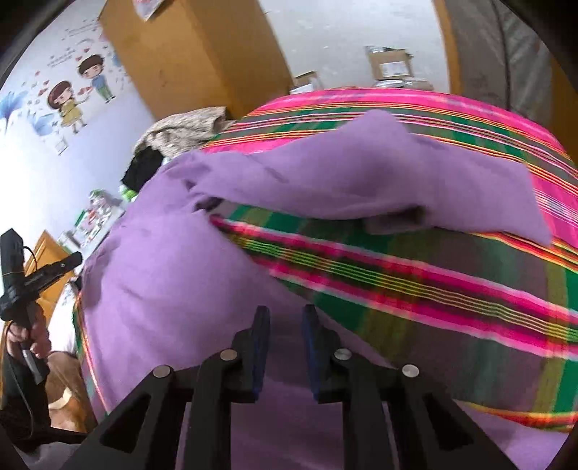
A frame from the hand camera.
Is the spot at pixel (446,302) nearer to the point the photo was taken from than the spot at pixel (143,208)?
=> yep
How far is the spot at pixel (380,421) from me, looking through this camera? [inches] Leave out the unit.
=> 1.7
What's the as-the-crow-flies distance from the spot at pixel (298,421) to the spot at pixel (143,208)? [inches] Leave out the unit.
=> 13.2
